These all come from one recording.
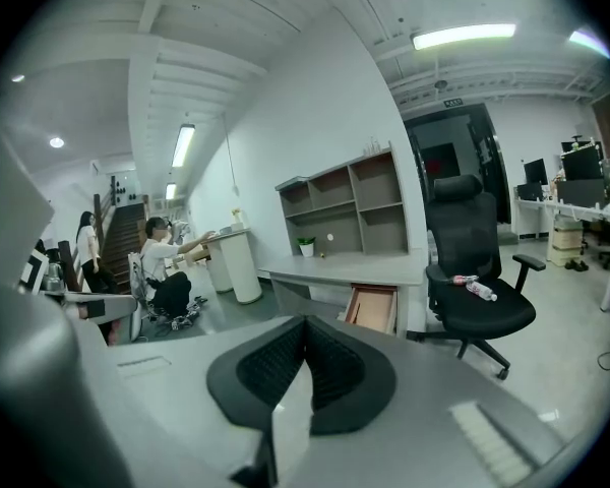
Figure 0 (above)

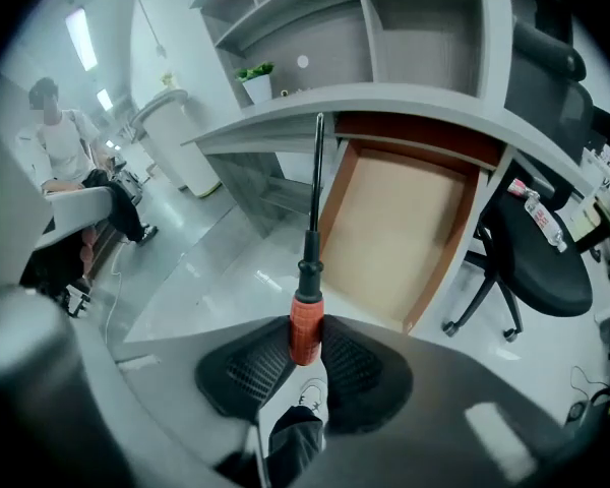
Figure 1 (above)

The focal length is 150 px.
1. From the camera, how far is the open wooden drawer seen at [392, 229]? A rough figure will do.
0.22 m
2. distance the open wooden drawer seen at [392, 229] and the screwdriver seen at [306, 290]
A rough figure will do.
0.18 m
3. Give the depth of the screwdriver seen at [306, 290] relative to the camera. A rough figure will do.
0.10 m
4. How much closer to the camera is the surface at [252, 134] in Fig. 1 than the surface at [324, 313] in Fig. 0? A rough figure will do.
0.84 m
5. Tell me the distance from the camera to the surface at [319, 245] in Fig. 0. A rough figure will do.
1.27 m
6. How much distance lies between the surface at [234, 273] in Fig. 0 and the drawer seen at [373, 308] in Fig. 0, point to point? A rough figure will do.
1.36 m
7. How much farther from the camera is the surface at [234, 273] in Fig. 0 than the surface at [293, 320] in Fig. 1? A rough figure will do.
1.40 m
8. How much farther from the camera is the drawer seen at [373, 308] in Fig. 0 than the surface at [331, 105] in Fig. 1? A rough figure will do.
0.51 m
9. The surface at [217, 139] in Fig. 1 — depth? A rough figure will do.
0.37 m
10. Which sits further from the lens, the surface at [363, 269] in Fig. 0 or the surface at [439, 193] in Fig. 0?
The surface at [439, 193] in Fig. 0
